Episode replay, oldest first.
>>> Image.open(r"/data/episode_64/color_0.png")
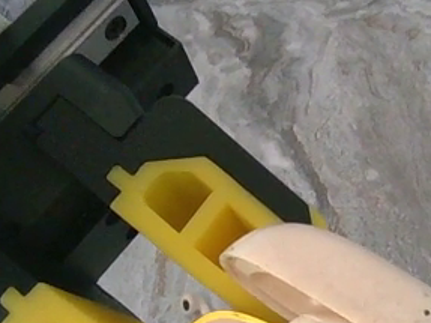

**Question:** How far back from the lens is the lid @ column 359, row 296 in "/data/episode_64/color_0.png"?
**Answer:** The z-distance from the camera to the lid @ column 359, row 296 in "/data/episode_64/color_0.png" is 81 mm.

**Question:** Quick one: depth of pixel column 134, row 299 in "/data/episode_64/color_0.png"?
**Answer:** Along the camera's viewing axis, pixel column 134, row 299 in "/data/episode_64/color_0.png" is 416 mm out.

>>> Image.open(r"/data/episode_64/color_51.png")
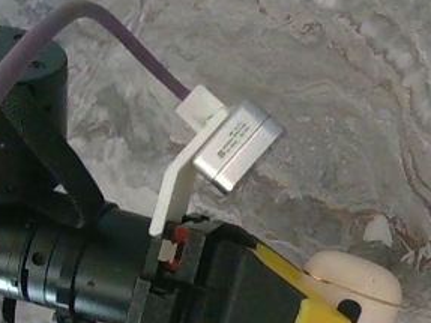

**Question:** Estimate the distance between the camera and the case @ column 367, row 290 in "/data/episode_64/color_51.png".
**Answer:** Measured from the camera, the case @ column 367, row 290 in "/data/episode_64/color_51.png" is 274 mm away.

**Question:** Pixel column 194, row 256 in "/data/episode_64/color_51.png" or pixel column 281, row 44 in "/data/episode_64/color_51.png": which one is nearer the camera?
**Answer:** Of pixel column 194, row 256 in "/data/episode_64/color_51.png" and pixel column 281, row 44 in "/data/episode_64/color_51.png", the shallower in depth is pixel column 194, row 256 in "/data/episode_64/color_51.png".

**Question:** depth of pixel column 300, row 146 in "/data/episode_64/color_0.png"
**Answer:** The estimated depth of pixel column 300, row 146 in "/data/episode_64/color_0.png" from the camera is 465 mm.

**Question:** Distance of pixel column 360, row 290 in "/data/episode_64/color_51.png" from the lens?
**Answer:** The z-distance from the camera to pixel column 360, row 290 in "/data/episode_64/color_51.png" is 274 mm.

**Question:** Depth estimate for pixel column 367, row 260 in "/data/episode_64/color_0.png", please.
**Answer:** Seen from the camera, pixel column 367, row 260 in "/data/episode_64/color_0.png" lies at a depth of 86 mm.

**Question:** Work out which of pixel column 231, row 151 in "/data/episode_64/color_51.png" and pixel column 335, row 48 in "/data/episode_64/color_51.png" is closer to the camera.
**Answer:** Comparing how far pixel column 231, row 151 in "/data/episode_64/color_51.png" and pixel column 335, row 48 in "/data/episode_64/color_51.png" are from the camera, the nearer is pixel column 231, row 151 in "/data/episode_64/color_51.png".

